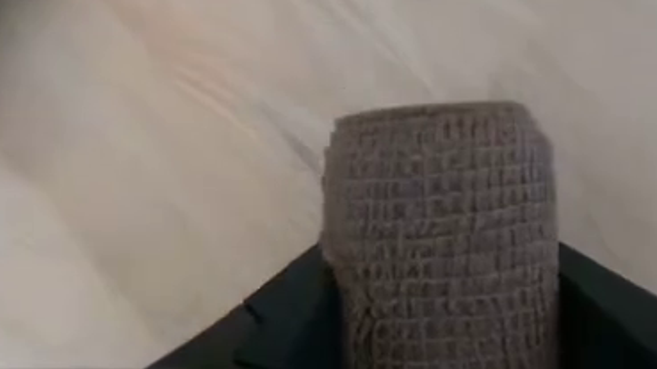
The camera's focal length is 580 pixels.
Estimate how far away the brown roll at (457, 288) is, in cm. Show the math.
Real span ≈ 3.1 cm
Opposite edges: (341, 291), (557, 287)
Span in pixels = sqrt((557 - 341)^2 + (291 - 287)^2) = 216 px
Depth = focal length * real span / span in pixels = 580 * 3.1 / 216 = 8.3 cm
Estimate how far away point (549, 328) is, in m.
0.083
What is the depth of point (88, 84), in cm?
15.2
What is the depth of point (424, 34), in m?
0.142
